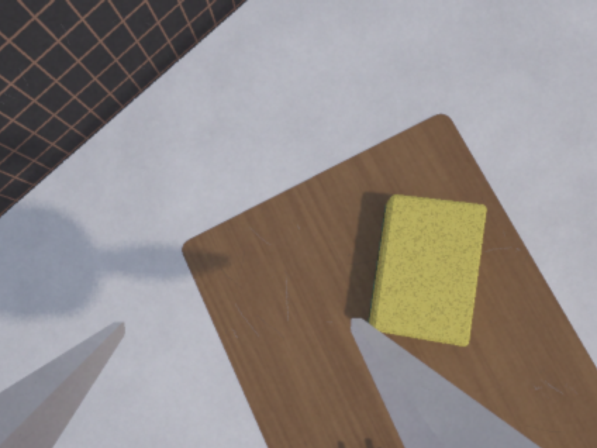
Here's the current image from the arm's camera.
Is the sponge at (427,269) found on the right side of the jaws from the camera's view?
yes
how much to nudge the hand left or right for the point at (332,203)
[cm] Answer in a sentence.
Relative to the jaws, the side-to-side position of the point at (332,203) is 6 cm to the right.
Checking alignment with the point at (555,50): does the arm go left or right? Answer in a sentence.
Relative to the gripper, the point at (555,50) is on the right.
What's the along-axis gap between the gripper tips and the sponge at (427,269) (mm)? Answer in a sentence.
Counting only the direction the gripper points, the sponge at (427,269) is ahead of the jaw tips by 80 mm.
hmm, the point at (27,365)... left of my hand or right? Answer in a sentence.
To center on the point at (27,365), the arm must translate left.
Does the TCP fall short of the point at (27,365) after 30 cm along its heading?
no
